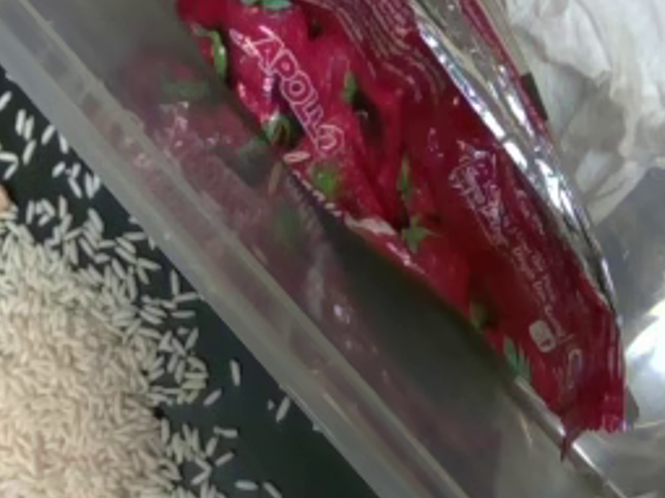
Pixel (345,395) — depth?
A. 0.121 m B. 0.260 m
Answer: A
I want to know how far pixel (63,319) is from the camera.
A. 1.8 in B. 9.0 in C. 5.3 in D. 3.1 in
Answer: B
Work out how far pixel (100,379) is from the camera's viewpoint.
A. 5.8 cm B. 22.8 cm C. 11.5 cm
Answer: B
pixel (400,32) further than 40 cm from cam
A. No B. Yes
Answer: A
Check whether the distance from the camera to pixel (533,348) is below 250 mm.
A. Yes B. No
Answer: A
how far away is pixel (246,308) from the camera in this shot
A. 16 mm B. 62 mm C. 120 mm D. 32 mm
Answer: C
